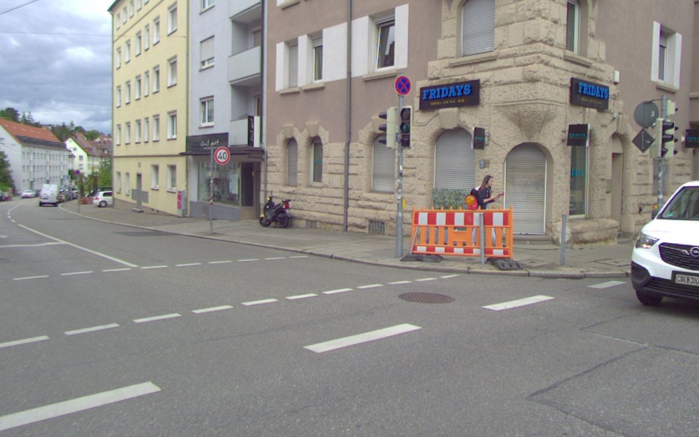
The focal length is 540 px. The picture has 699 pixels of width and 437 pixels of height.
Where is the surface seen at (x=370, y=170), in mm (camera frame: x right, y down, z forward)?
(642, -1473, 16991)

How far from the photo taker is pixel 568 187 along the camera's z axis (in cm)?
1342

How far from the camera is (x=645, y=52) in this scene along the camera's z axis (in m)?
16.1

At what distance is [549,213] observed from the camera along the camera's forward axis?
527 inches

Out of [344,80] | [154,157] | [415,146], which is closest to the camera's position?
[415,146]

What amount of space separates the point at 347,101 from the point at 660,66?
976cm

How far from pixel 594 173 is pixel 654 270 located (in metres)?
8.30

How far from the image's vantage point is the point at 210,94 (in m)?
25.6

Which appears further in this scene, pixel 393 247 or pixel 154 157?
pixel 154 157

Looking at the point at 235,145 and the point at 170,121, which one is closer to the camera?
the point at 235,145

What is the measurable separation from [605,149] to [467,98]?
13.5 ft

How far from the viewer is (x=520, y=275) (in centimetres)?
1013

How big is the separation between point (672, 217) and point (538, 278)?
2685 mm

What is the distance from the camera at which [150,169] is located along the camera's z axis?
3396 cm

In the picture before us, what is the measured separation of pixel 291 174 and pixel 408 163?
21.1ft

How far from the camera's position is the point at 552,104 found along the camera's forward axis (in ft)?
41.7

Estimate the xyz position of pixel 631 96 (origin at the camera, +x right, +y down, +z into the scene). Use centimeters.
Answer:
(802, -335, 1558)

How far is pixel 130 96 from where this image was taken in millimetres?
37713

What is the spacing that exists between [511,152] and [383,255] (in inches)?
166

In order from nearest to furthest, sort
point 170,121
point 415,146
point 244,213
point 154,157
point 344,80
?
point 415,146
point 344,80
point 244,213
point 170,121
point 154,157

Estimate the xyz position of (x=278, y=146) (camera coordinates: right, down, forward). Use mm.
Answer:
(-2772, -2671, 20661)

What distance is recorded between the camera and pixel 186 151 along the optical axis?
2773 cm

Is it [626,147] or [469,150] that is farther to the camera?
[626,147]
